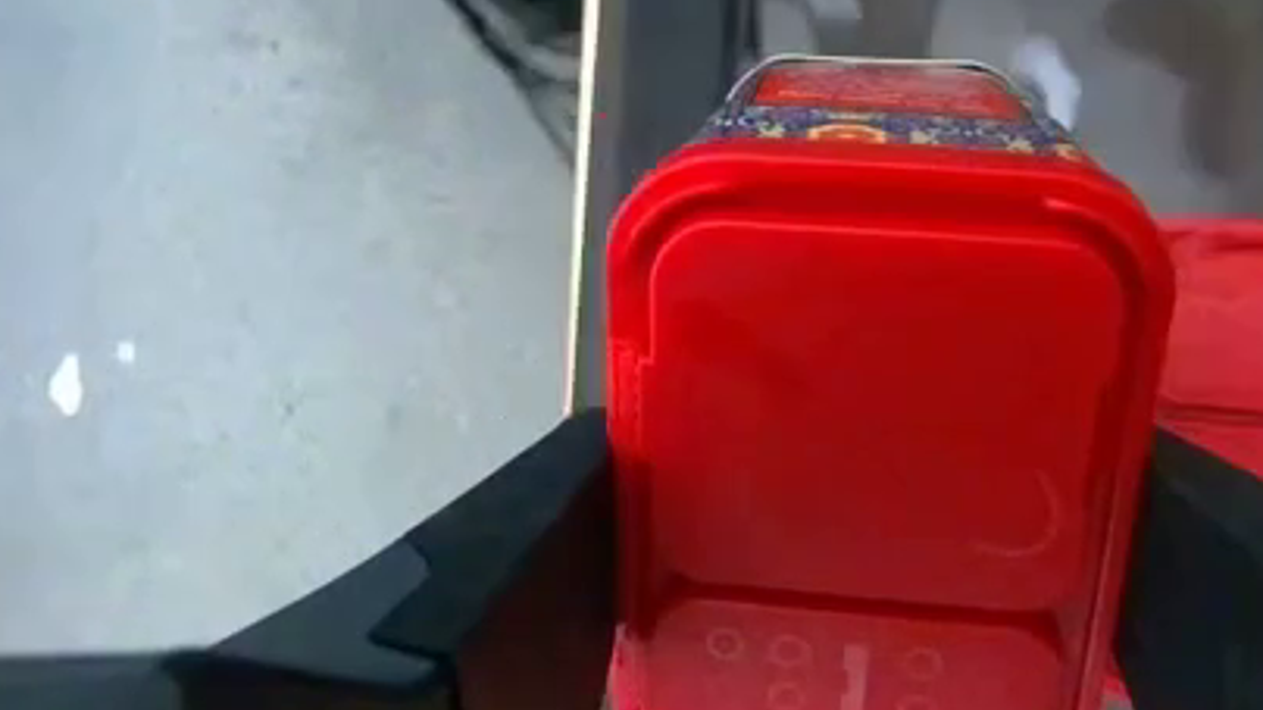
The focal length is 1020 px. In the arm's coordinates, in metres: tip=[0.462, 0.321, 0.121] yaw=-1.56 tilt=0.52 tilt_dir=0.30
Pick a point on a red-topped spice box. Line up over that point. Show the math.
Red-topped spice box: pixel (873, 486)
Going straight down, the gripper lands at: (857, 468)
Offset right in the image ≈ 0.004 m
Offset up in the image ≈ -0.001 m
Image right, in the arm's axes = (cos(yaw), sin(yaw)) = (cos(-1.56), sin(-1.56)) = (0.011, -1.000)
Image up, in the arm's axes = (-sin(yaw), cos(yaw)) = (1.000, 0.011)
Move = offset right * image right + offset up * image up = 0.004 * (0.011, -1.000) + (-0.001) * (1.000, 0.011) = (-0.001, -0.004) m
New position = tip + move = (0.462, 0.321) + (-0.001, -0.004) = (0.461, 0.317) m
Distance to move = sqrt((-0.001)^2 + (-0.004)^2) = 0.004 m
Lined up already (within 0.02 m)? 0.004 < 0.02, so yes
